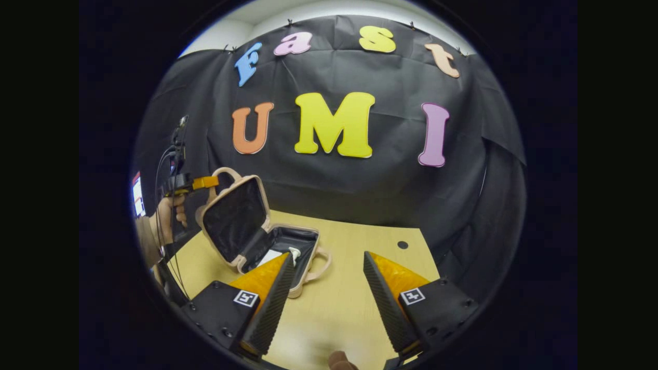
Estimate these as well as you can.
Q1. Which of these is closer to the viewer: the spot at pixel (343,287) or the spot at pixel (262,166)?
A1. The spot at pixel (343,287).

Q2. Please report the distance between the lens and the spot at pixel (318,223). Give it in centimeters.
A2. 78.6cm.

Q3. How far away does the spot at pixel (338,302) sit from the point where this was shot? Give it in centimeters.
A3. 35.3cm.

Q4. Report the depth value at the spot at pixel (400,135). Give it in centimeters.
A4. 58.8cm.

